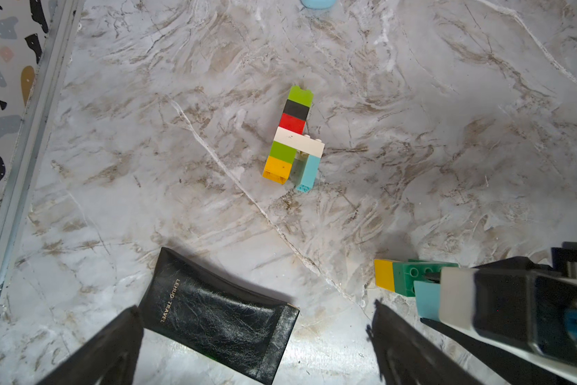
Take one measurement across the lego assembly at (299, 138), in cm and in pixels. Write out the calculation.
Real size ≈ 6.4 cm
Edges: (276, 131), (323, 146)
Apparent size = √((323 − 276)² + (146 − 131)²) = 49 px
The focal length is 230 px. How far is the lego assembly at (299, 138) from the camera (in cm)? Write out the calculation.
Depth = focal length × real size / apparent size = 230 × 6.4 / 49 = 30.0 cm
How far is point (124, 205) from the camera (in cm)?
30.4
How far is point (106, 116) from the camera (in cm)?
32.4
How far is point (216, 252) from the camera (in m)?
0.300
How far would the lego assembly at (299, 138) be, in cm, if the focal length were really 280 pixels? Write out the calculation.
Depth = focal length × real size / apparent size = 280 × 6.4 / 49 = 36.6 cm
